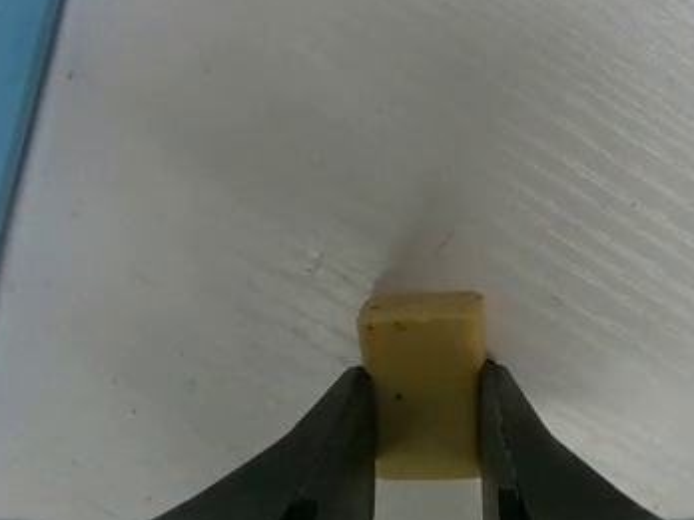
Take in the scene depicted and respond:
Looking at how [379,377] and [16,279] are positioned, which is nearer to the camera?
[379,377]

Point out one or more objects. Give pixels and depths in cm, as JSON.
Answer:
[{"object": "tiny tan cube", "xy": [421, 333], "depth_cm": 13.7}]

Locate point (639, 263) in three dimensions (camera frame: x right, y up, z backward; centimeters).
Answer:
(5.2, -0.1, -13.5)

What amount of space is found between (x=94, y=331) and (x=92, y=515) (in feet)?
0.148

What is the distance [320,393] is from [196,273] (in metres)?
0.033

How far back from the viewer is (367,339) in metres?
0.139

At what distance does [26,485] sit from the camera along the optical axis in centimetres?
18.1

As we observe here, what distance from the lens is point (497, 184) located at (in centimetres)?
13.6

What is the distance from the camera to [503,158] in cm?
13.5

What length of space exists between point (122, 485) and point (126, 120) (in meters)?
0.079

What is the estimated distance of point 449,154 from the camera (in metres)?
0.137

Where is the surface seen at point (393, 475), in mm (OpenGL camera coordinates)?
(9, -40, -147)

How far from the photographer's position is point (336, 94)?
0.138 m

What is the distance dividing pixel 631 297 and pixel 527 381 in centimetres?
2.5

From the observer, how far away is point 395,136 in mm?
138

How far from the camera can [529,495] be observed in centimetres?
8.3

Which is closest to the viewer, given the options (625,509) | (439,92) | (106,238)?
(625,509)

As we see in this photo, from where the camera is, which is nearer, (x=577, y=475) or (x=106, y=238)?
(x=577, y=475)
